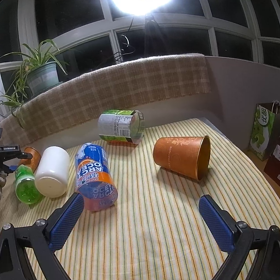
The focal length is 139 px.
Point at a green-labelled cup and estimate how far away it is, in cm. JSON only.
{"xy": [120, 127], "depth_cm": 30.5}
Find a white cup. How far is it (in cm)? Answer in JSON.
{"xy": [52, 171], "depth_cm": 21.9}
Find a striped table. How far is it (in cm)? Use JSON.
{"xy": [162, 222], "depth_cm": 17.5}
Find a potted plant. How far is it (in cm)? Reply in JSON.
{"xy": [38, 71], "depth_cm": 34.7}
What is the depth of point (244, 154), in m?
0.230
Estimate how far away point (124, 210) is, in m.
0.203
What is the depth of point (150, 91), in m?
0.368
